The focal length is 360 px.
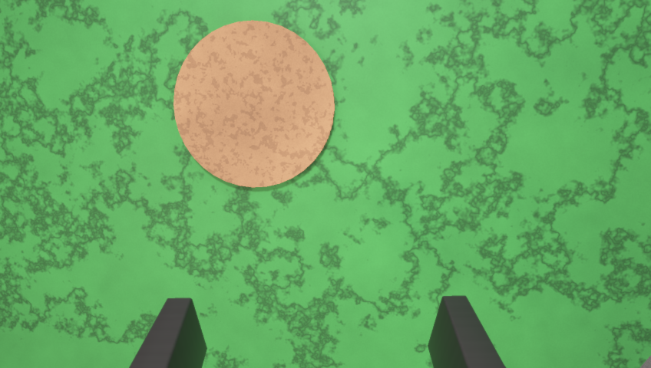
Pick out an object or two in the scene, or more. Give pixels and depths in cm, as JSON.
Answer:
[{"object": "coaster", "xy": [254, 103], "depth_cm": 20.9}]

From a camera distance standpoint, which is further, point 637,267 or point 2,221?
point 2,221

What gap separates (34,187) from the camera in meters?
0.23

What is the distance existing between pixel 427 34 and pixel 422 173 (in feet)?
0.26

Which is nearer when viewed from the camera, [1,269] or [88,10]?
[88,10]

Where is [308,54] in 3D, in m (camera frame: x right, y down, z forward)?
(-0.009, -0.074, 0.203)

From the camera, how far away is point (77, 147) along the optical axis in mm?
226

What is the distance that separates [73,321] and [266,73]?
213 mm

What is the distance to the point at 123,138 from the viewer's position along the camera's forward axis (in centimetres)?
22.2

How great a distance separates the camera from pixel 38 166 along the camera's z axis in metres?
0.23

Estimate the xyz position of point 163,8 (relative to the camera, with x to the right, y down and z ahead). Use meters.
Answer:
(-0.095, -0.104, 0.210)

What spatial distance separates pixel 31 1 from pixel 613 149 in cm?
35.3

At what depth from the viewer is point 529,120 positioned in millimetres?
202

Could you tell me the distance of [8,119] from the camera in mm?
227

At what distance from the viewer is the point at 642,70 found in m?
0.19

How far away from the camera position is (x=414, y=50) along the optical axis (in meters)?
0.20

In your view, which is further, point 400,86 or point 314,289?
point 314,289

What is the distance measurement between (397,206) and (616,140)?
0.13 meters
